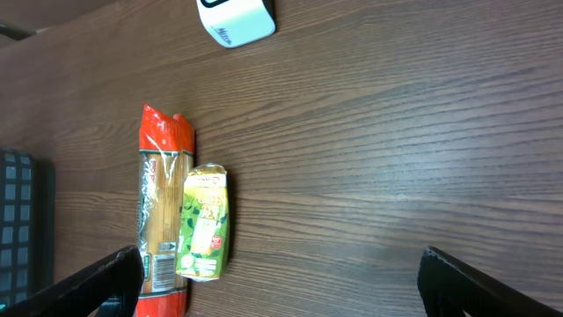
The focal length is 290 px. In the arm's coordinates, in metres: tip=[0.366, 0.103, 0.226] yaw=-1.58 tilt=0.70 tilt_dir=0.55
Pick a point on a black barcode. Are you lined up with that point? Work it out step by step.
Black barcode: pixel (163, 274)
Spot straight below the gripper: (367, 219)
Gap right in the image: about -0.240 m
Gap up in the image: about -0.072 m
Image right, in the arm's axes = (cos(yaw), sin(yaw)) = (cos(-1.58), sin(-1.58)) = (-0.009, -1.000)
Image up, in the arm's axes = (-sin(yaw), cos(yaw)) = (1.000, -0.009)
Move = gap right * image right + gap up * image up = -0.240 * (-0.009, -1.000) + (-0.072) * (1.000, -0.009) = (-0.070, 0.241) m
Goal = tip + move = (0.366, 0.103) + (-0.070, 0.241) = (0.296, 0.344) m
Length of the move = sqrt((-0.070)^2 + 0.241^2) = 0.251 m
Lined up (within 0.02 m)? 0.251 >= 0.02, so no
